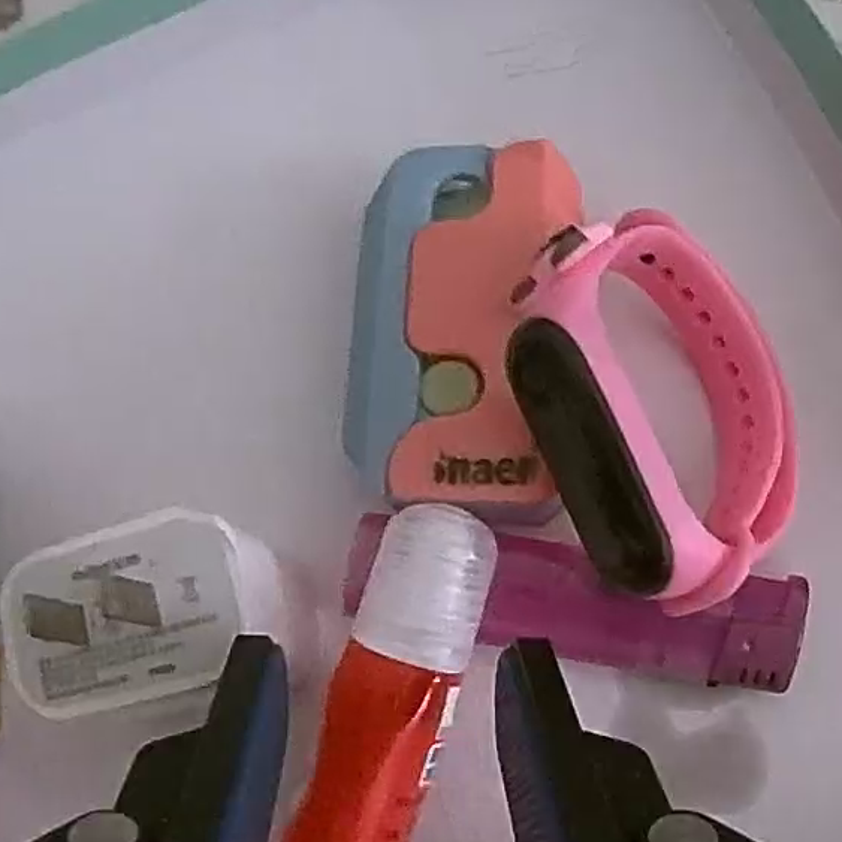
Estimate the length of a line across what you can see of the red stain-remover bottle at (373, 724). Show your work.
Actual span ≈ 1.8 cm
Edges: (325, 708), (439, 746)
Span in the image = √((439 − 325)² + (746 − 708)²) = 120 px
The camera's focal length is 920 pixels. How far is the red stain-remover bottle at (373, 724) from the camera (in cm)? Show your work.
Depth = focal length × actual span / span in the image = 920 × 1.8 / 120 = 13.8 cm
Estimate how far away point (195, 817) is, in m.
0.083
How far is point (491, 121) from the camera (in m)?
0.192
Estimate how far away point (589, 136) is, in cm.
18.6
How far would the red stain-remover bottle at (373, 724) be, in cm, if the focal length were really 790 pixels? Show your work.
Depth = focal length × actual span / span in the image = 790 × 1.8 / 120 = 11.8 cm
